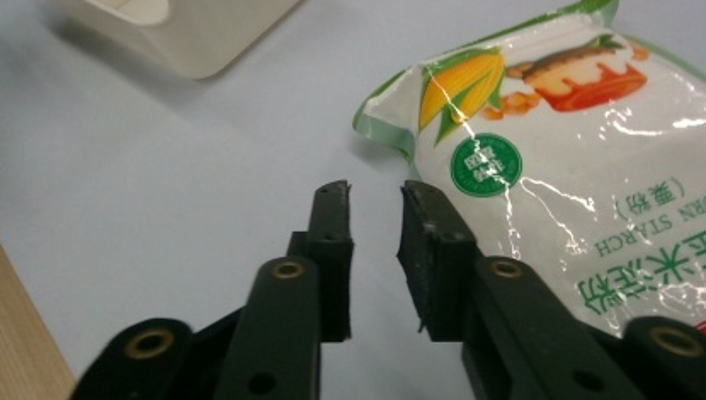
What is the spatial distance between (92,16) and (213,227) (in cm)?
19.6

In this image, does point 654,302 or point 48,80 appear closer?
point 654,302

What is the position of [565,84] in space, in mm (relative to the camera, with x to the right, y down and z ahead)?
(86, -47, 148)

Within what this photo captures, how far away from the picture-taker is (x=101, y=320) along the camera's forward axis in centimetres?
17.1

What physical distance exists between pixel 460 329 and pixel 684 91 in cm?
13.5

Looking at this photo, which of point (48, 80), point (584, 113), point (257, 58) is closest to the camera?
point (584, 113)

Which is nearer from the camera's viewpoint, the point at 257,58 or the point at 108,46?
the point at 257,58

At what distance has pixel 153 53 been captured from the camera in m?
0.238

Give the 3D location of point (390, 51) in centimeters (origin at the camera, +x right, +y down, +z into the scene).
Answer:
(2.3, -9.0, 22.6)

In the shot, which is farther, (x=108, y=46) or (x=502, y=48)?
(x=108, y=46)

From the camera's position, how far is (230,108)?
0.752ft

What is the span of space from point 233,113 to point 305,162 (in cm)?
6.7

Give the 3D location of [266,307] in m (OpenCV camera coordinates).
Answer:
(-0.015, 0.018, 0.063)

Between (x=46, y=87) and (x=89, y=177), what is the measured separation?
126 mm

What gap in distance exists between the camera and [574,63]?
15.1cm

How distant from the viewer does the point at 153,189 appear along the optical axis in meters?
0.207

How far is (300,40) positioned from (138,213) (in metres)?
0.150

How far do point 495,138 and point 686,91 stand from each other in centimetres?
7.0

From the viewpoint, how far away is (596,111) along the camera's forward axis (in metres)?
0.141

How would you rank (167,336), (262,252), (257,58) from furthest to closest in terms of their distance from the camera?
(257,58), (262,252), (167,336)

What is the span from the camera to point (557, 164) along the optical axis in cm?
13.8

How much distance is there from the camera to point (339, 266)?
0.078 metres

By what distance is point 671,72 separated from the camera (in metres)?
0.141
